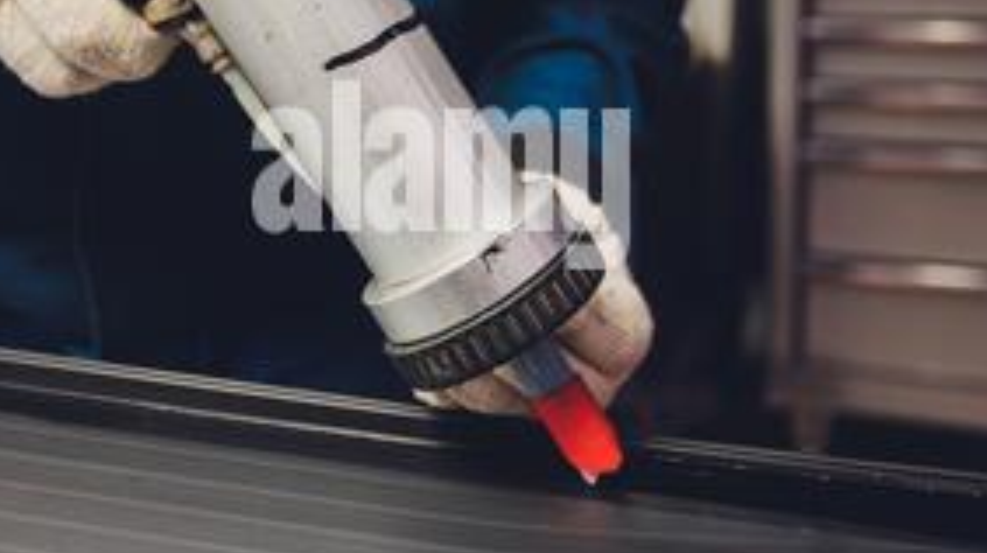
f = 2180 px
Report the point-to-point distance between the orange nozzle tip @ x=582, y=432 and pixel x=211, y=341. Tell me briefly.

About 0.256 m apart.

What's the depth to the orange nozzle tip? Tell me briefly.

Depth: 0.764 m.

Please tell me the depth of pixel x=582, y=491 as seen from the camera. Tell me briefly.

Roughly 0.780 m from the viewpoint.

